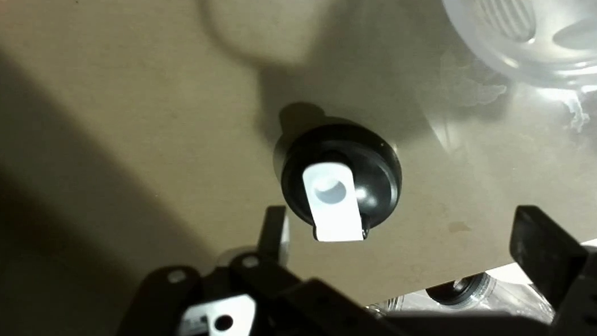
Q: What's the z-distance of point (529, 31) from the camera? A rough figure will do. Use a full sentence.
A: The depth of point (529, 31) is 7 in.
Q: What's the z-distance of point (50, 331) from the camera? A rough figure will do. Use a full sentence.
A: The depth of point (50, 331) is 18 in.
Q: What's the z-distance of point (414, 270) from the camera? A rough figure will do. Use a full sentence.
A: The depth of point (414, 270) is 15 in.
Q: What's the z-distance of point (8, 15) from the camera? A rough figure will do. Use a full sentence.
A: The depth of point (8, 15) is 12 in.
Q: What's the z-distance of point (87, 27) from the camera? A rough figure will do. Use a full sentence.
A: The depth of point (87, 27) is 12 in.
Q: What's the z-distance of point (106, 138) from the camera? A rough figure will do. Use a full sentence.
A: The depth of point (106, 138) is 14 in.
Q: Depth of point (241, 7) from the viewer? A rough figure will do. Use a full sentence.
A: The estimated depth of point (241, 7) from the camera is 11 in.
